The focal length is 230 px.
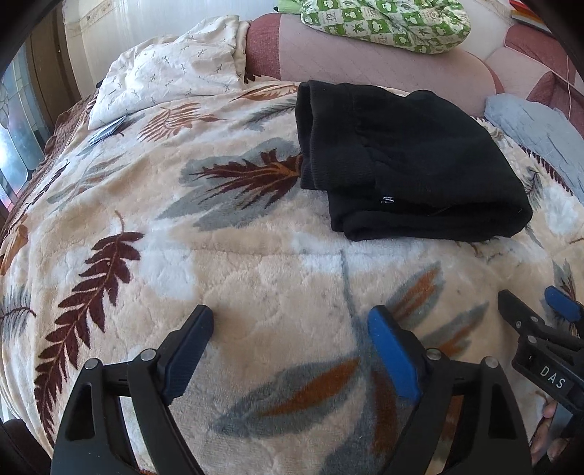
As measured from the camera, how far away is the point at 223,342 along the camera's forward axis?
0.338 ft

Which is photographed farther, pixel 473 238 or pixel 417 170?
pixel 473 238

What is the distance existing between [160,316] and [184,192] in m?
0.109

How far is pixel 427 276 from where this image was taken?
12.5 centimetres

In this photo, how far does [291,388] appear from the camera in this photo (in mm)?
90

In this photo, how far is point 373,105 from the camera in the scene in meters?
0.148

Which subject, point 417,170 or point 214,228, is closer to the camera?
point 417,170

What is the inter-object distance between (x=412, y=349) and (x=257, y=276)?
0.291 feet

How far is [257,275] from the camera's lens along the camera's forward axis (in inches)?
4.98

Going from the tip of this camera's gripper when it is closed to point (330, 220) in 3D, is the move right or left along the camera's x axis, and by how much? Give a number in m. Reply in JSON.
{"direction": "right", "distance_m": 0.027}

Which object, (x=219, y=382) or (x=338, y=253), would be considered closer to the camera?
(x=219, y=382)

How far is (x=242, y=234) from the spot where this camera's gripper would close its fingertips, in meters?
0.054

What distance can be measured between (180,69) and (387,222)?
47.2cm

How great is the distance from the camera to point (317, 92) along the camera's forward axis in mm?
137

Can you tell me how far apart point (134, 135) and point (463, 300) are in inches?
17.86

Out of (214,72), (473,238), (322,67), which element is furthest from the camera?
(322,67)

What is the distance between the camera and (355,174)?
0.393 ft

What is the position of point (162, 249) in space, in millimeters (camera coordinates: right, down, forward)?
(-88, 3, 135)

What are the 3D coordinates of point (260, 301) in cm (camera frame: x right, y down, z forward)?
(-1.6, 3.0, 11.7)

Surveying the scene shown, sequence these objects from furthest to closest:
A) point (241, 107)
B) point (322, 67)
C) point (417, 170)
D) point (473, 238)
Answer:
point (322, 67) > point (241, 107) > point (473, 238) > point (417, 170)

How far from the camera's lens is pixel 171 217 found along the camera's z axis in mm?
154

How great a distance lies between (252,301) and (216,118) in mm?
266

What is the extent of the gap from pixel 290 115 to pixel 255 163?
128 millimetres

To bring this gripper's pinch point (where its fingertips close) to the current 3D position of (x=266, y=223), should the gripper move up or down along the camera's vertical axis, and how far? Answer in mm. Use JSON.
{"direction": "up", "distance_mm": 50}

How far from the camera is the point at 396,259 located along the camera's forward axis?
0.437 feet

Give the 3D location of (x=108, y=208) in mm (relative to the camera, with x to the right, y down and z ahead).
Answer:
(-176, -36, 161)

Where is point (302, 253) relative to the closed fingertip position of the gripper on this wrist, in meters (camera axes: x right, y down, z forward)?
(0.007, -0.030, 0.006)
